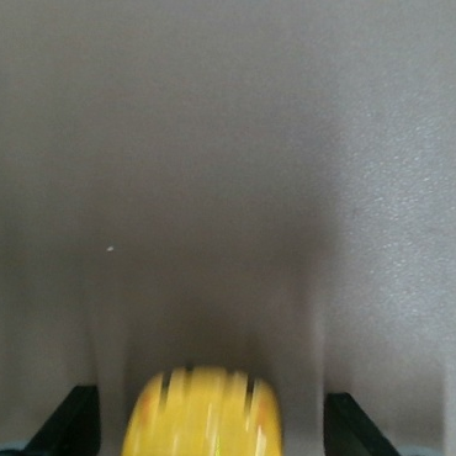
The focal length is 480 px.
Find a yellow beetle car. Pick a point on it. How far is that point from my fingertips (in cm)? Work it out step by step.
Where the fingertips would meet: at (215, 401), depth ≈ 16.4 cm
Yellow beetle car: at (201, 450), depth ≈ 11.5 cm
Ahead = object depth - fingertip depth = 11.5 - 16.4 = -4.9 cm
Right of the fingertips ≈ 0.0 cm
Down from the fingertips ≈ -0.7 cm
Straight-line distance = √(ahead² + right² + down²) = √((-4.9)² + 0.0² + (-0.7)²) = 4.9 cm
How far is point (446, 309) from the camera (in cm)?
13.6
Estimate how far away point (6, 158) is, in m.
0.145
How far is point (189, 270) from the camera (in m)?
0.142
